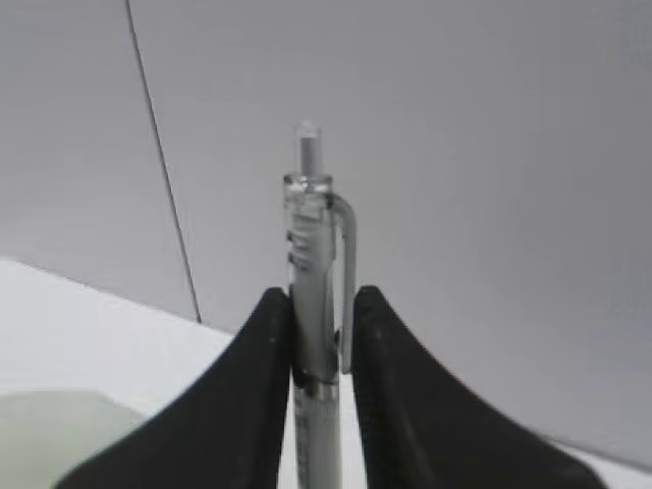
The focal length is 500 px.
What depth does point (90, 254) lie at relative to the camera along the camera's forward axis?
0.493 metres

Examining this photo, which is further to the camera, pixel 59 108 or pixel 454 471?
pixel 59 108

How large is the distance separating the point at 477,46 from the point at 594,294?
13.9 centimetres

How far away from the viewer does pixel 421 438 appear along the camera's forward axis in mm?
64

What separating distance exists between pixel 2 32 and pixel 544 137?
1.329 feet

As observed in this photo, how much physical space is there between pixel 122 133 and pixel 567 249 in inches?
12.32

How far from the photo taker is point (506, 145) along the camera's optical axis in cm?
24.2

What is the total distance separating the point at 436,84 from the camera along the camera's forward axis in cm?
24.5

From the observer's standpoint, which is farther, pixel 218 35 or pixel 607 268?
pixel 218 35

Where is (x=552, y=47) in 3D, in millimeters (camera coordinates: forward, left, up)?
(214, -95, 76)

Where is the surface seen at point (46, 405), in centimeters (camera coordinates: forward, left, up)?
(30.8, 17.2, -11.0)

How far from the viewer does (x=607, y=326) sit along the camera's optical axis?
263mm

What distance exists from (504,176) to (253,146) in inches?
6.18

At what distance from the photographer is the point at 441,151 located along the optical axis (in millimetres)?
261

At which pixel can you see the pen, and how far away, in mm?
(311, 307), 110 mm

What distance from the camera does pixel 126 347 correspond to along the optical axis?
0.434 metres

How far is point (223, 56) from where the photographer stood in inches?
11.82

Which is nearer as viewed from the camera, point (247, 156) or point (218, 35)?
point (218, 35)
